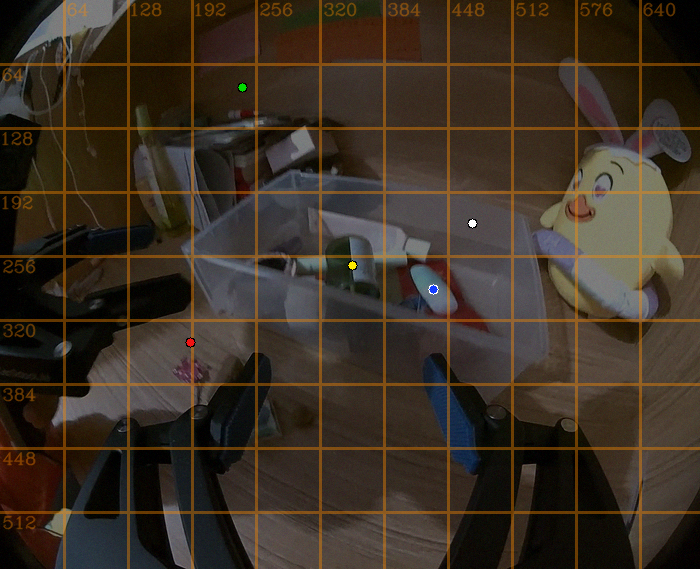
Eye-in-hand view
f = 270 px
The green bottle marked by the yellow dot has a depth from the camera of 8 inches.
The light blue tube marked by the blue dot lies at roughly 8 inches from the camera.
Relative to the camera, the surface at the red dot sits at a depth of 9 inches.
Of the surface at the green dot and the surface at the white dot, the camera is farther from the surface at the green dot.
